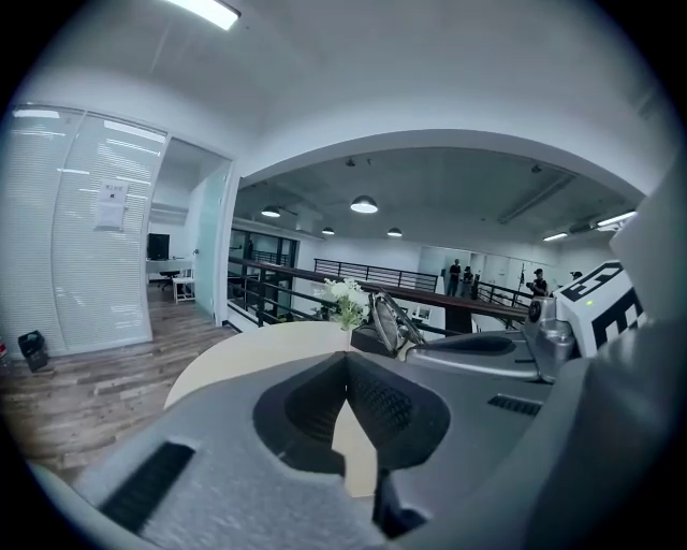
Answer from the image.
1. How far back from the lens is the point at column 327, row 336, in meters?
0.757 m
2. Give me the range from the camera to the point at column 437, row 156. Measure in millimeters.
2169 mm
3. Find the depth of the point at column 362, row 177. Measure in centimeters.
341.4 cm
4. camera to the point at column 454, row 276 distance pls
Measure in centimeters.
508.8 cm
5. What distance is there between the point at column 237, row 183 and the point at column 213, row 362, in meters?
2.238 m
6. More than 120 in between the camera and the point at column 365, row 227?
yes
